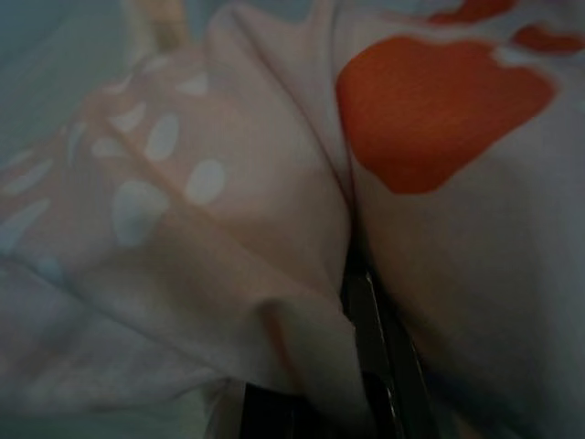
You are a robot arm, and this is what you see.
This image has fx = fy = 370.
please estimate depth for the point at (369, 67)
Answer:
~8.1 cm
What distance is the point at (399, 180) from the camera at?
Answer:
~7.0 cm
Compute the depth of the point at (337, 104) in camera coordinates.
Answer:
~8.3 cm
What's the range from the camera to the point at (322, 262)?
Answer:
~7.0 cm
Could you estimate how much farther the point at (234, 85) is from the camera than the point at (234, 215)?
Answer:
~2.2 cm
